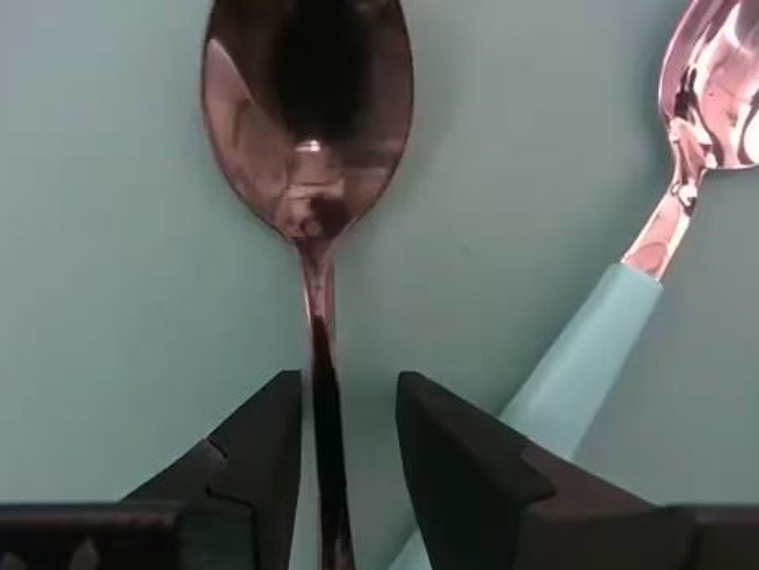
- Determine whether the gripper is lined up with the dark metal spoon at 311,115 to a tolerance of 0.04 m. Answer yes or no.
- no
